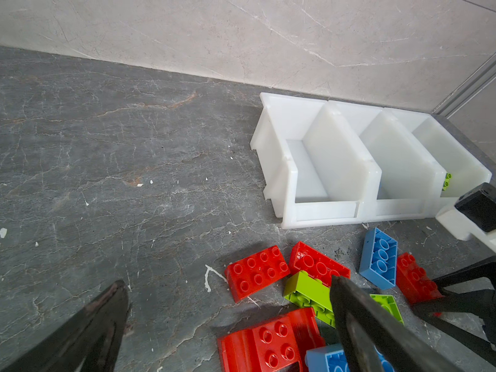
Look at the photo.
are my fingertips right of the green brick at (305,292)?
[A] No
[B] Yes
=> [A]
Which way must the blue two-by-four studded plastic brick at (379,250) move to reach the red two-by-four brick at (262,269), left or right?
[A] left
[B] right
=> [A]
